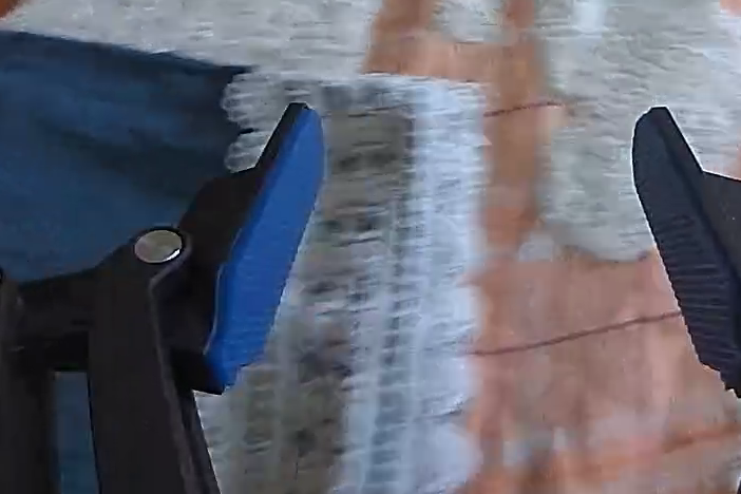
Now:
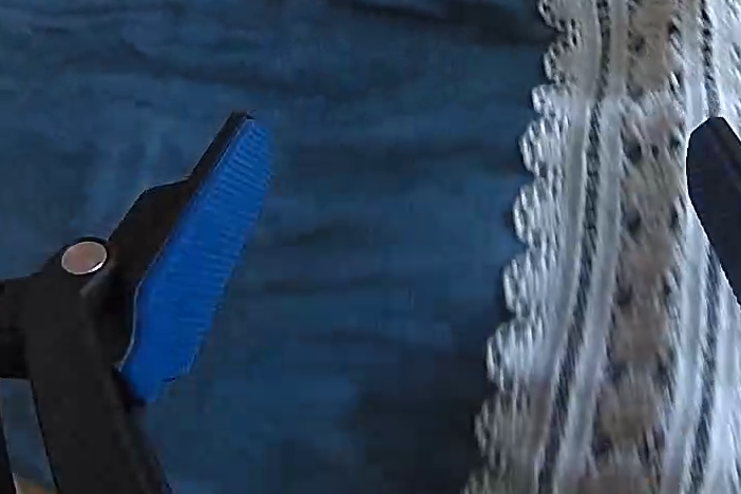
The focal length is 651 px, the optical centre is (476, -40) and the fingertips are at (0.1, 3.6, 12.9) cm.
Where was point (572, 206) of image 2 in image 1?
[242, 409]
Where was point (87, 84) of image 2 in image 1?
out of view
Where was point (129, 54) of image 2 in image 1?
out of view
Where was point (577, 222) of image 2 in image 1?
[246, 427]
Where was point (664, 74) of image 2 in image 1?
[347, 276]
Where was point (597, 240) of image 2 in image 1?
[265, 449]
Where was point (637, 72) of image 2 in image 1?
[322, 265]
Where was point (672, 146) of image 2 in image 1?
[342, 367]
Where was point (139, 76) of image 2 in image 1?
out of view
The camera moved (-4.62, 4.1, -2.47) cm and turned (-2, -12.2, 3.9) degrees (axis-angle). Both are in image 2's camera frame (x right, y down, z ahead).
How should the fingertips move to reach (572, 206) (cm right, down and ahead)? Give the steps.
Same point in image 1: (242, 409)
Lens distortion: too large to triangulate
Depth ~ 15.4 cm
Right of the camera ~ 2.4 cm
Down from the camera ~ 6.2 cm
Offset = (right, down, depth) - fingertips = (2.4, 6.2, 15.4) - (0.1, 3.6, 12.9) = (2.3, 2.6, 2.5) cm
Between the fingers? no
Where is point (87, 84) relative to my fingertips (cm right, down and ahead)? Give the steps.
Same point in image 1: out of view, so can't triangulate
Depth ~ 20.9 cm
Right of the camera ~ -14.6 cm
Down from the camera ~ 4.7 cm
Offset = (right, down, depth) - fingertips = (-14.6, 4.7, 20.9) - (0.1, 3.6, 12.9) = (-14.7, 1.1, 8.0) cm
Between the fingers? no
